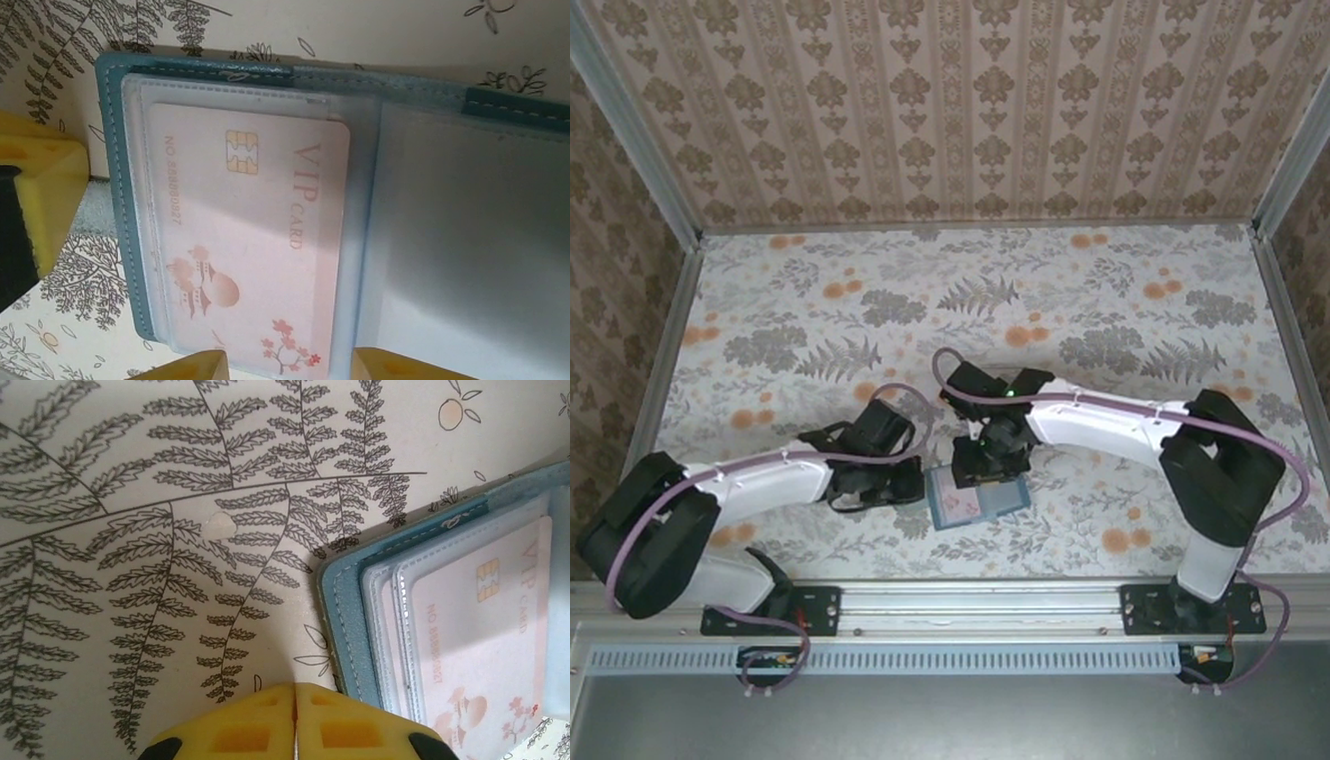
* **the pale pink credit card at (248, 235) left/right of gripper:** left
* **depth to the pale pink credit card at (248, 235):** 12.3 cm
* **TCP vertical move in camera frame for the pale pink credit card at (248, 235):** up
